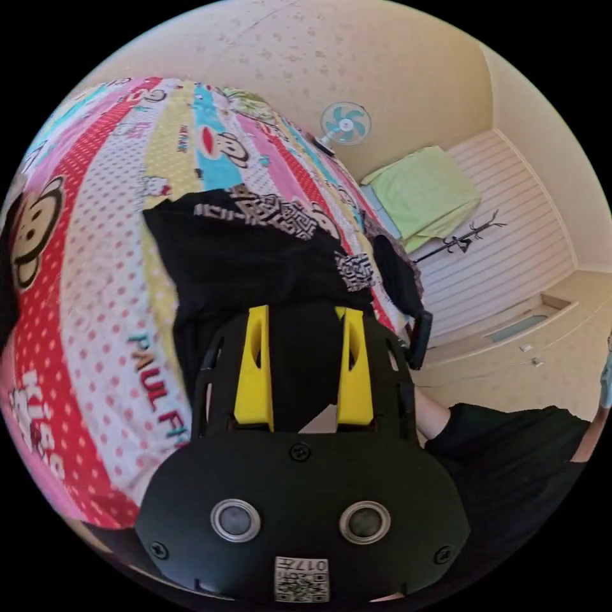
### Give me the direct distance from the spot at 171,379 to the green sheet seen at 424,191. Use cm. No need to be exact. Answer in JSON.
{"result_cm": 239}

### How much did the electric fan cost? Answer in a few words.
Can't tell from the photo.

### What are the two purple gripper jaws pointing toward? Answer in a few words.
The jaws are yellow, pointing toward black fabric.

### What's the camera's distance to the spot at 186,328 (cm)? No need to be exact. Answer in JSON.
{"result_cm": 15}

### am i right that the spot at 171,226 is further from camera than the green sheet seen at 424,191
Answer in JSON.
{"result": false}

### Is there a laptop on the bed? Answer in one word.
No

